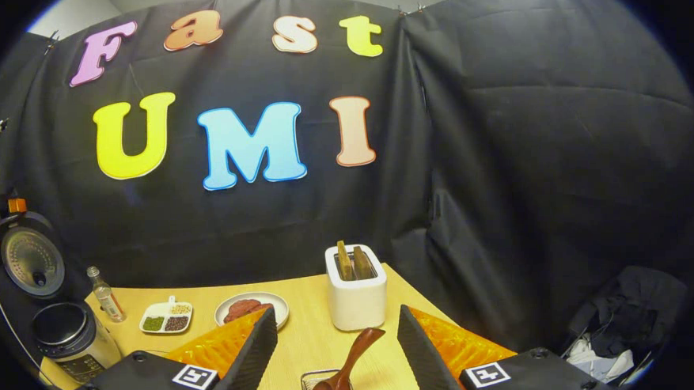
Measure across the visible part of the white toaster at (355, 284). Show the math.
Real size ~ 12.1 cm
Endpoints: (329, 287), (386, 282)
Apparent size = sqrt((386 - 329)**2 + (287 - 282)**2) = 57 px
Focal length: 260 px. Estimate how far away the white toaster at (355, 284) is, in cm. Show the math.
Depth = focal length * real size / apparent size = 260 * 12.1 / 57 = 55.2 cm
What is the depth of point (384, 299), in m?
0.537
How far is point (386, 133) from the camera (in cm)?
102.1
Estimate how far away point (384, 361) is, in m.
0.430
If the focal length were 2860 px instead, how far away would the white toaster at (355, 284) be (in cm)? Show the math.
Depth = focal length * real size / apparent size = 2860 * 12.1 / 57 = 607.1 cm
